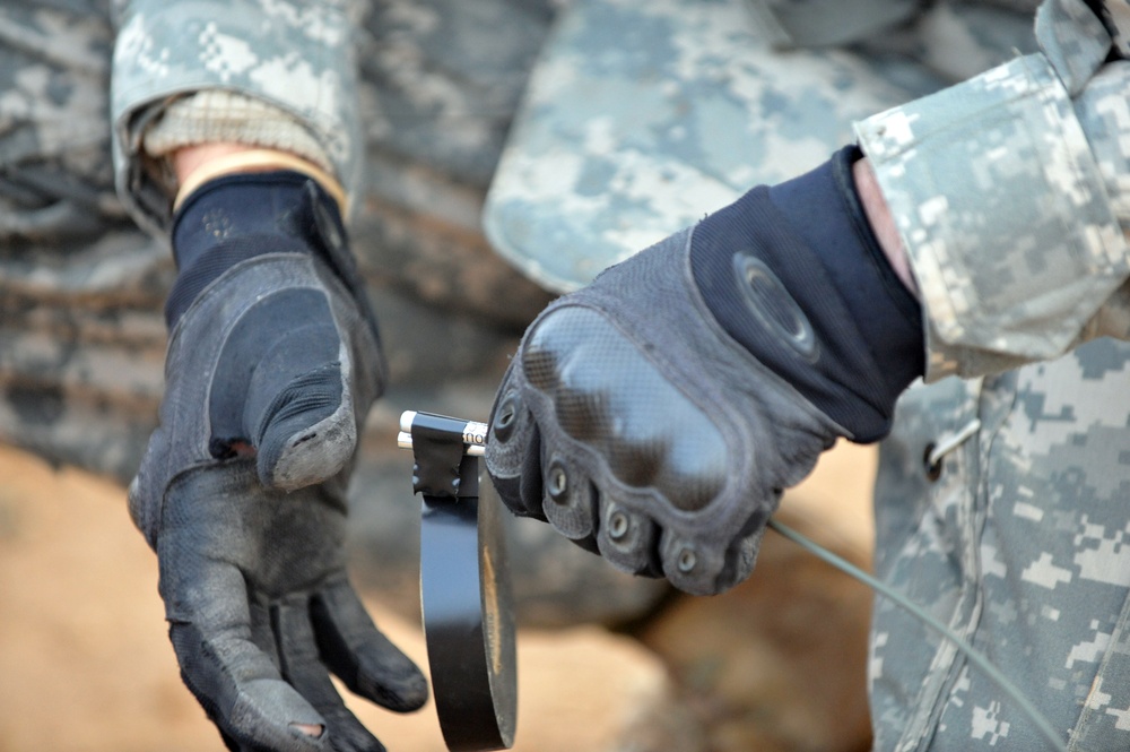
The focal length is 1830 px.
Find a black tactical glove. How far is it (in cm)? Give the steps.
Pixel: (707, 380)
Opposite edges: (535, 516), (877, 244)
Apparent span = √((877 - 535)² + (516 - 244)²) = 437 px
True span ≈ 15.0 cm
Distance from the camera = focal length · true span / apparent span = 1830 · 15.0 / 437 = 62.8 cm
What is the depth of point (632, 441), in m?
0.61
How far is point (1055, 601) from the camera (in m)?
0.73
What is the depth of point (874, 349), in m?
0.65
